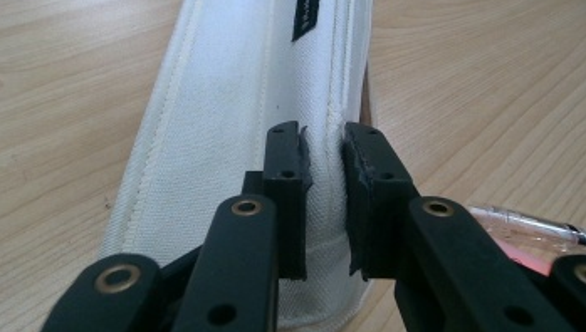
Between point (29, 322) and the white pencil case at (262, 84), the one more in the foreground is point (29, 322).
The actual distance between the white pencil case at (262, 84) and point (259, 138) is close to 3 cm.
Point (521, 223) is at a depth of 19 cm.
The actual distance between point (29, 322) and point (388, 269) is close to 13 cm.
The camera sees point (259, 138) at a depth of 18 cm.
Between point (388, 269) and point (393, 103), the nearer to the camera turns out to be point (388, 269).
